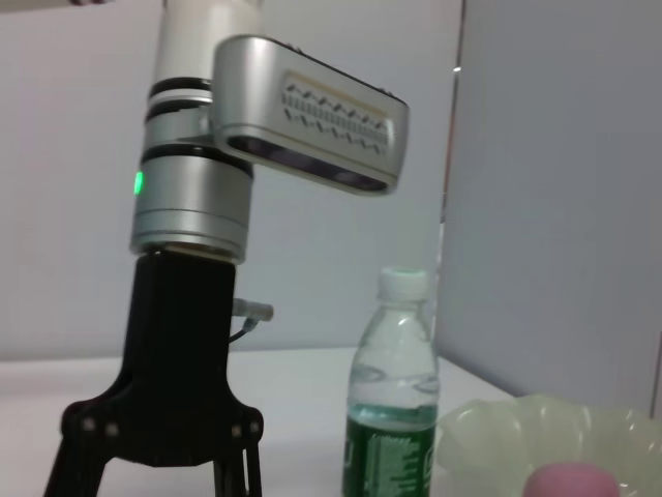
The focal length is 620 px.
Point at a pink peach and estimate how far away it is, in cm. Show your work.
Position in the image: (571, 481)
Edge pixels: (529, 479), (613, 479)
Size in pixels = 613 - 529 = 84 px
Actual size ≈ 5.5 cm
Depth = focal length * actual size / size in pixels = 620 * 5.5 / 84 = 40.6 cm
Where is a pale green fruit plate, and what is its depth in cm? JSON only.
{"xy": [517, 429], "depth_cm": 52.7}
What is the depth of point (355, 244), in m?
0.882
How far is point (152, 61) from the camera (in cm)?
76.1
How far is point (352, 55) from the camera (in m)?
0.839
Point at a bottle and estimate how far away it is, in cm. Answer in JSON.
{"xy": [393, 393], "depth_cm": 38.8}
